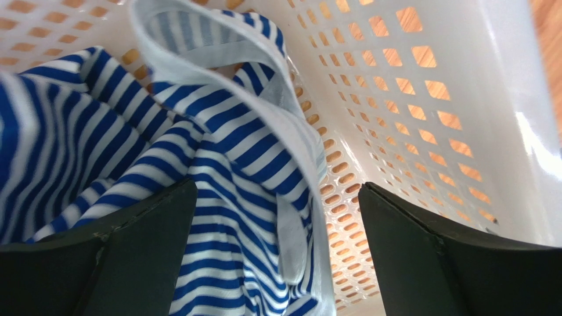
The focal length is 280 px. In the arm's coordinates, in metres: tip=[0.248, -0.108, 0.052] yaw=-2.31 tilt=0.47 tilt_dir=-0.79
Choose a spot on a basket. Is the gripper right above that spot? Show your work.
Basket: at (418, 76)
Where the gripper would land: (276, 189)
Gap right in the image ≈ 0.043 m
Gap up in the image ≈ 0.064 m
Image right, in the arm's axes = (cos(yaw), sin(yaw)) = (cos(-2.31), sin(-2.31)) = (-0.674, -0.739)
Image up, in the arm's axes = (-sin(yaw), cos(yaw)) = (0.739, -0.674)
Move = gap right × image right + gap up × image up = 0.043 × (-0.674, -0.739) + 0.064 × (0.739, -0.674) = (0.018, -0.075) m
Goal = tip + move = (0.248, -0.108) + (0.018, -0.075) = (0.266, -0.183) m
Distance to move = √(0.018² + (-0.075)²) = 0.077 m
Lined up (within 0.02 m)? 0.077 ≥ 0.02, so no
